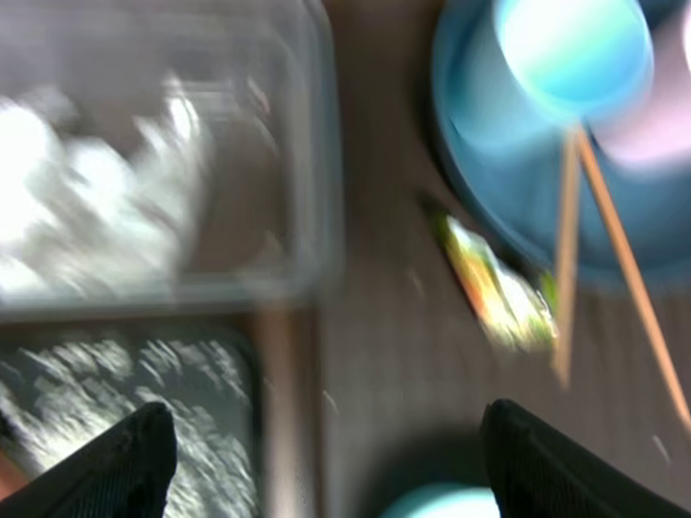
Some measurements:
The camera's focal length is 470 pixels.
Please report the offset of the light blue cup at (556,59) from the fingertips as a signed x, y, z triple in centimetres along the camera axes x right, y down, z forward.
[11.5, -13.3, 13.4]

